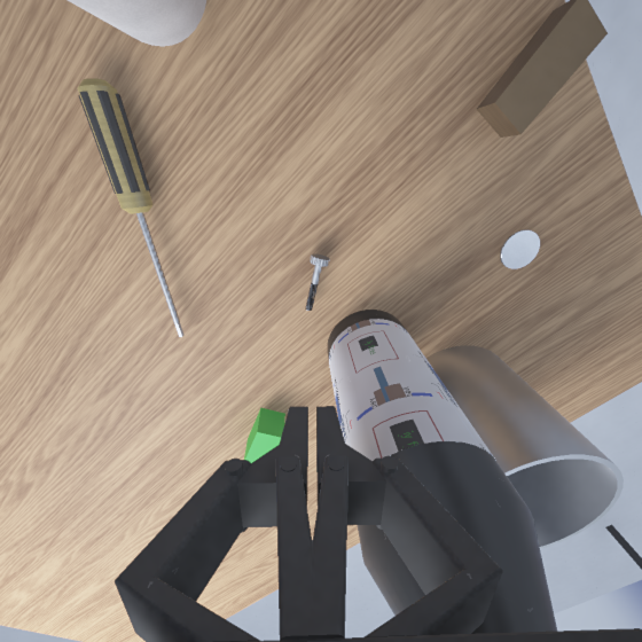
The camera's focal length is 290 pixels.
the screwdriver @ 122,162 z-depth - 14 cm
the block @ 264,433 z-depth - 22 cm
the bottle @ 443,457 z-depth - 10 cm
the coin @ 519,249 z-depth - 19 cm
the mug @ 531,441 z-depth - 15 cm
